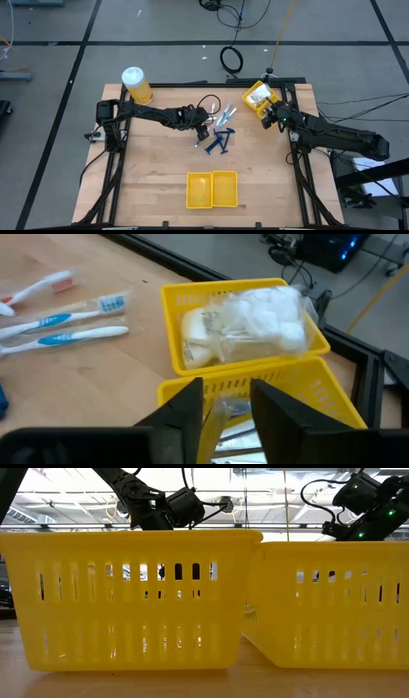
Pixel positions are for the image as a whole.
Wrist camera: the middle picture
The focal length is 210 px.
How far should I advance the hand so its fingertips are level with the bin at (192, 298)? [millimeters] approx. 148 mm
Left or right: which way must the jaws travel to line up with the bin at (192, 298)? left
